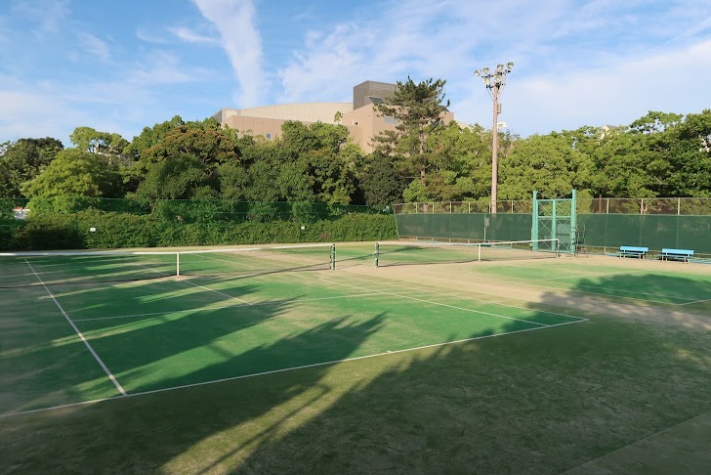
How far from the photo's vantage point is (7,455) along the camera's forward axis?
427 cm

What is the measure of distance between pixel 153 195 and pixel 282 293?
30.6 meters

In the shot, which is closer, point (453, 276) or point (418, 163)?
point (453, 276)

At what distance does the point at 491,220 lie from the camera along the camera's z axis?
115 ft

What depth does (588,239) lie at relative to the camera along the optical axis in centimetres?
2968

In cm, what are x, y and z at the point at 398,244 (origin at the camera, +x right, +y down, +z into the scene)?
(310, 53, 3684)

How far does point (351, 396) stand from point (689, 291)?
512 inches

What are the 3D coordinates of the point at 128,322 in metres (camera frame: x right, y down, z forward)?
(-4.42, 1.65, 9.87)

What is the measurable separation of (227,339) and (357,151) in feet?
171

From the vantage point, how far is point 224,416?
5.20 metres

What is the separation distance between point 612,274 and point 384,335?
13468 millimetres

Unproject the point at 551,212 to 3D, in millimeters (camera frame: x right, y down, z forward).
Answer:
(12476, -1585, 33111)

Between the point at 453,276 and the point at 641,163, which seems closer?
the point at 453,276

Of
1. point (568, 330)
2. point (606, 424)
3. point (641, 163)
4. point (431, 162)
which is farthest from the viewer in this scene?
point (431, 162)

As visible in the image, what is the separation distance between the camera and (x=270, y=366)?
7024 mm

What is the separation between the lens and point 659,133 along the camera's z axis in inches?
1363

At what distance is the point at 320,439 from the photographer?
4.65 m

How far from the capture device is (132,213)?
34709 mm

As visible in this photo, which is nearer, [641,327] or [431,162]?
[641,327]

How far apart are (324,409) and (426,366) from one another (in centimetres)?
212

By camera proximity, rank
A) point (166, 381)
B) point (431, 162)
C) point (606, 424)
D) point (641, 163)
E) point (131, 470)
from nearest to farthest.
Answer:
point (131, 470)
point (606, 424)
point (166, 381)
point (641, 163)
point (431, 162)

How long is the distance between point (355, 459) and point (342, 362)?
3.00 m

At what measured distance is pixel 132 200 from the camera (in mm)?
35334
